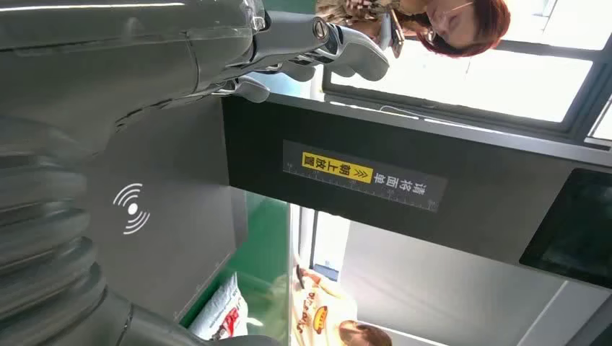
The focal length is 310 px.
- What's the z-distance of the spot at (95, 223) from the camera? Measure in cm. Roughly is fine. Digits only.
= 23
